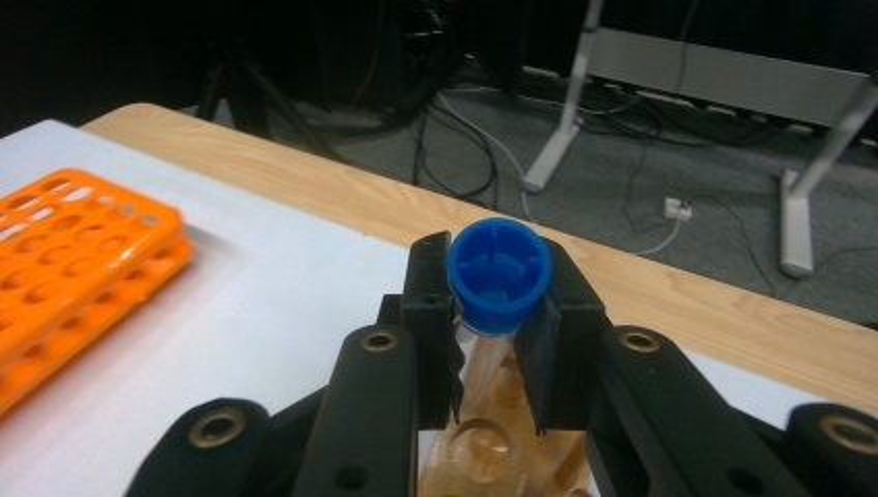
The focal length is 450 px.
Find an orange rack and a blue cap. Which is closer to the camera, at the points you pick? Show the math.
Orange rack: at (96, 245), depth ≈ 28.3 cm
Blue cap: at (498, 255), depth ≈ 8.9 cm
Depths: 8.9 < 28.3
Closer: blue cap
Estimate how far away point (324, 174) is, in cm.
45.6
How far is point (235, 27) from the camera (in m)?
1.351
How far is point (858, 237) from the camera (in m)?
1.337
